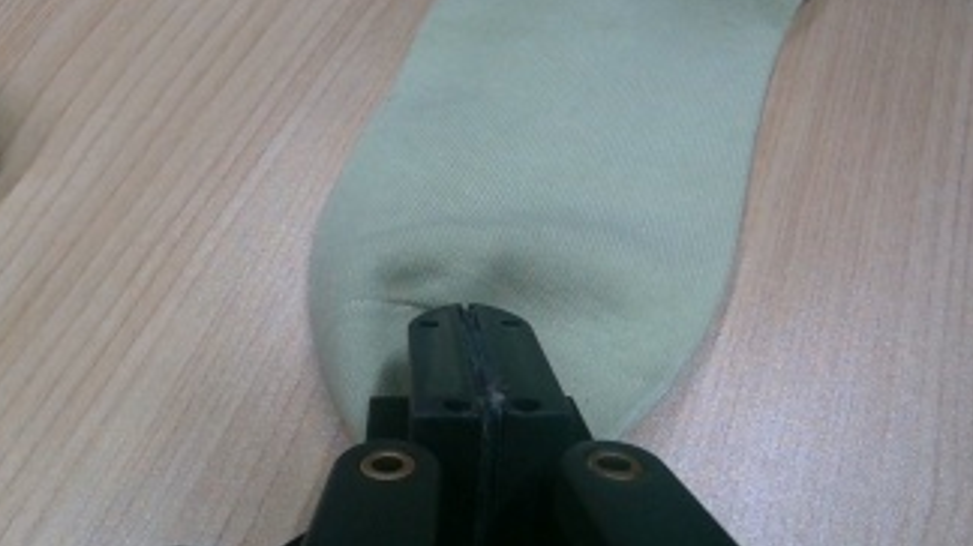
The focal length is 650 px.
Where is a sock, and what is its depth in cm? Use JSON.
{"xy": [536, 196], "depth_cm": 11.6}
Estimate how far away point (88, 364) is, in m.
0.12
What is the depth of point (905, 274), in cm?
11.9
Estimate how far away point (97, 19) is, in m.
0.17
